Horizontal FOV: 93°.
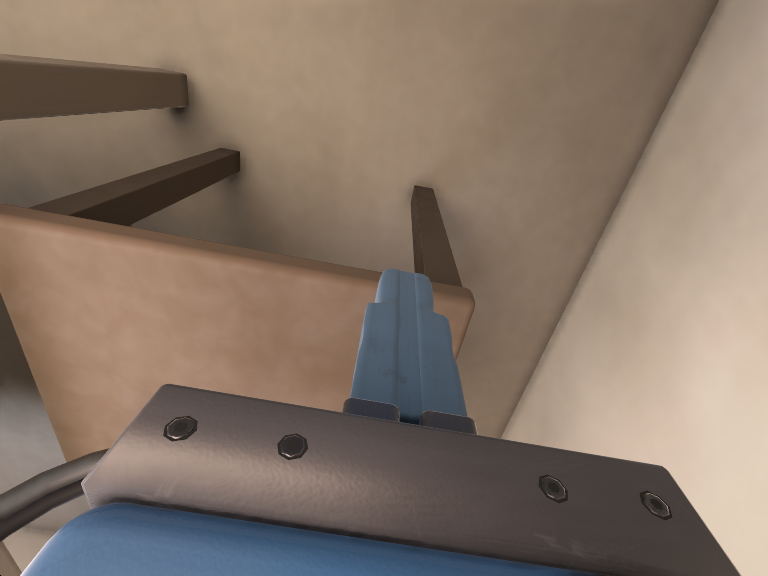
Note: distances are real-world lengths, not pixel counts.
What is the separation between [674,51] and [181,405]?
110.4cm

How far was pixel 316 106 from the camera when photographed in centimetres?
85.9

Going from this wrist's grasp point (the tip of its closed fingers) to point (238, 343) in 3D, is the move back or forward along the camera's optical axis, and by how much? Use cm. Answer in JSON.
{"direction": "forward", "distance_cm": 29.6}

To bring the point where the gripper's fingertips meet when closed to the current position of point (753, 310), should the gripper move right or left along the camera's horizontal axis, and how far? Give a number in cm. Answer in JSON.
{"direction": "right", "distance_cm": 56.8}

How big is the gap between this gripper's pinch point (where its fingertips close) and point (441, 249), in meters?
0.43

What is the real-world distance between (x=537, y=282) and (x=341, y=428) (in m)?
1.09

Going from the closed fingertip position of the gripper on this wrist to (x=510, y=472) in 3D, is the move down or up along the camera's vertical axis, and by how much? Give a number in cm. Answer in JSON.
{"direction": "down", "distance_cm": 2.6}

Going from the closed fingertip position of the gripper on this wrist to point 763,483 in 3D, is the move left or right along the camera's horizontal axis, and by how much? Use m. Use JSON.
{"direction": "right", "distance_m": 0.527}

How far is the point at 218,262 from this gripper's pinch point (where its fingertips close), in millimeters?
310

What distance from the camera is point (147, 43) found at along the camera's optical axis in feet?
2.67

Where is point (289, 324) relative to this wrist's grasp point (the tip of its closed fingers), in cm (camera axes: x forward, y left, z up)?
(27.8, 12.0, -3.8)

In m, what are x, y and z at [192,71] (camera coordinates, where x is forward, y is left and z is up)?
(0.837, 0.443, 0.501)

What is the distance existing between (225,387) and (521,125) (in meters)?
0.84

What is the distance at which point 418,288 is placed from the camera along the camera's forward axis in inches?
5.26

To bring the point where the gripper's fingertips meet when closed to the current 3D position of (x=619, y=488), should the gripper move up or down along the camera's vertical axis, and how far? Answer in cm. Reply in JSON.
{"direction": "down", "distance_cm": 2.9}

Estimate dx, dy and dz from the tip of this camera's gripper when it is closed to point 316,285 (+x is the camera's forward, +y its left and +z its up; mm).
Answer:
(251, 82, 8)

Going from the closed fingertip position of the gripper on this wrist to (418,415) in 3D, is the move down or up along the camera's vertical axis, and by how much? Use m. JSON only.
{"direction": "down", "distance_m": 0.024}

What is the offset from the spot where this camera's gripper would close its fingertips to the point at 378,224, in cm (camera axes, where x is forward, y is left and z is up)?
(83.8, 2.2, 17.9)

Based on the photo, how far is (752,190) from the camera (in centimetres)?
59.7

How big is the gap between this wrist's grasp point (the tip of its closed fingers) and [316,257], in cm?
92.2
